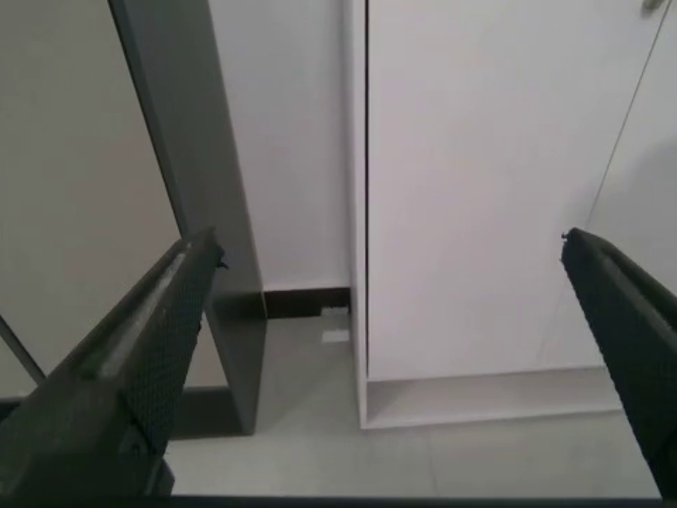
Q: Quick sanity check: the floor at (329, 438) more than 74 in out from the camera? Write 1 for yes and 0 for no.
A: 0
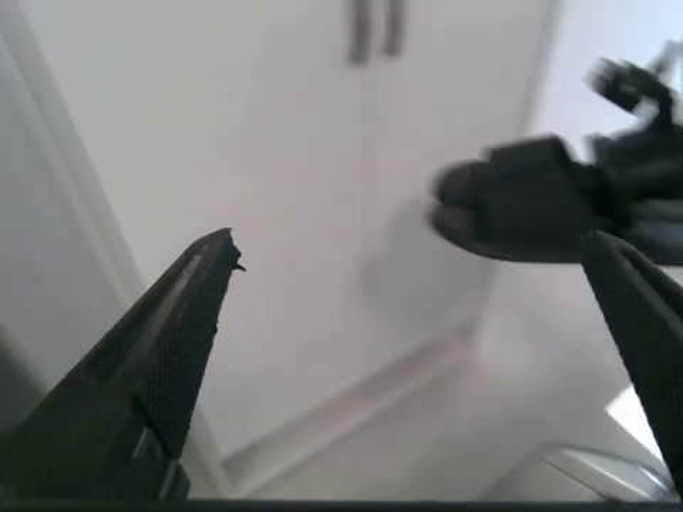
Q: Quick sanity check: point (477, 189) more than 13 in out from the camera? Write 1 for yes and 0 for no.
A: 1
